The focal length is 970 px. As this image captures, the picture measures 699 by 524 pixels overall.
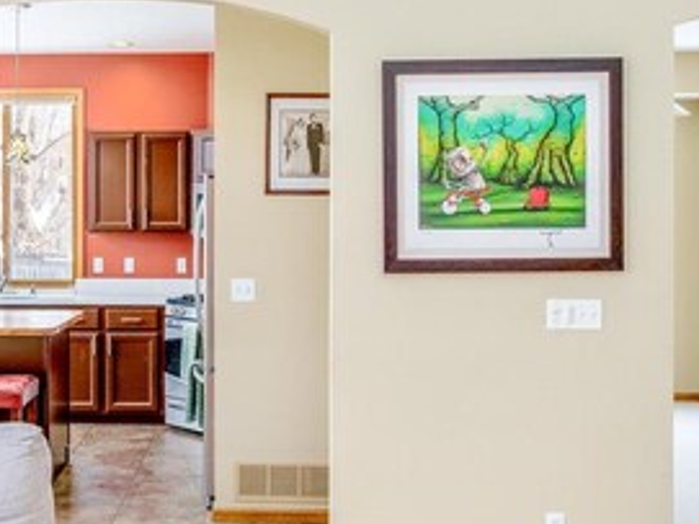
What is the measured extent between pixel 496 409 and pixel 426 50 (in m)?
1.39

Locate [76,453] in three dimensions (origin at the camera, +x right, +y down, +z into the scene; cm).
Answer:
(-179, 125, 618)

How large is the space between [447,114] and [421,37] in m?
0.31

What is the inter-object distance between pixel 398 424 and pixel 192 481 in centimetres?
225

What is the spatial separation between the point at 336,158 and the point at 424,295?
2.04ft

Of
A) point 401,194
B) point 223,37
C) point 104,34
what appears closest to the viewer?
point 401,194

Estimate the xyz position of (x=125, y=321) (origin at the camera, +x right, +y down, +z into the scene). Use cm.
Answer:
(-168, 44, 710)

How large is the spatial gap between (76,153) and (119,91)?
2.03ft

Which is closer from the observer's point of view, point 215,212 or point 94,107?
point 215,212

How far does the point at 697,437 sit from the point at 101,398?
419 centimetres

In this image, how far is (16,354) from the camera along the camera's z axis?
5217 millimetres

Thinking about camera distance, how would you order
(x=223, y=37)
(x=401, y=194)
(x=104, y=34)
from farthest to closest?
(x=104, y=34) > (x=223, y=37) > (x=401, y=194)

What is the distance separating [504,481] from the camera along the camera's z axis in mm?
3819

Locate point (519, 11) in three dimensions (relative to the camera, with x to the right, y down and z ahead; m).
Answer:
(0.63, -0.95, 3.78)

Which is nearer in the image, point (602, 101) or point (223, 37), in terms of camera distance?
point (602, 101)

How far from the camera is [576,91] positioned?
3.77m

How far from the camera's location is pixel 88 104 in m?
7.66

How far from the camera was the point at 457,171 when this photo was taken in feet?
12.3

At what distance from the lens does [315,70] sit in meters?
4.91

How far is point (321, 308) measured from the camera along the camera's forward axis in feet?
16.1

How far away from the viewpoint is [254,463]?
4938 millimetres

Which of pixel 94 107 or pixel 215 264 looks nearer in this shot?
pixel 215 264

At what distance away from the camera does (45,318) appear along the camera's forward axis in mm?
5479
